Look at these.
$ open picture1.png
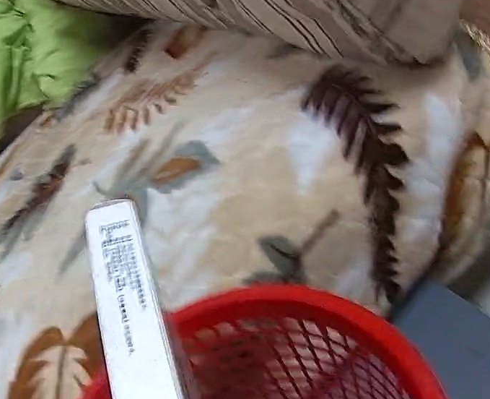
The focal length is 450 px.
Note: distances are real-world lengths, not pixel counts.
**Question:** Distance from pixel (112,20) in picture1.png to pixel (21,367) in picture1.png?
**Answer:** 69.0 cm

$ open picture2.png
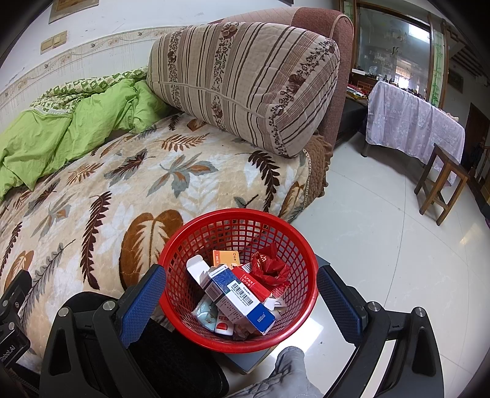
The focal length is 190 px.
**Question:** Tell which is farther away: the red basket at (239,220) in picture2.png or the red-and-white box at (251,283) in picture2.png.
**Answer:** The red basket

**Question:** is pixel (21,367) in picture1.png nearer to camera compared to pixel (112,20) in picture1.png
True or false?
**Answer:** True

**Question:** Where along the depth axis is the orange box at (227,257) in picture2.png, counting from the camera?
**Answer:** 31.1 cm

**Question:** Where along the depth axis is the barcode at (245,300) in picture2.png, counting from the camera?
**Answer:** 23.2 cm

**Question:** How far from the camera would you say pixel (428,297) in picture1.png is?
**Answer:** 36.9 cm

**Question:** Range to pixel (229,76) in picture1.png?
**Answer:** 45.0 cm

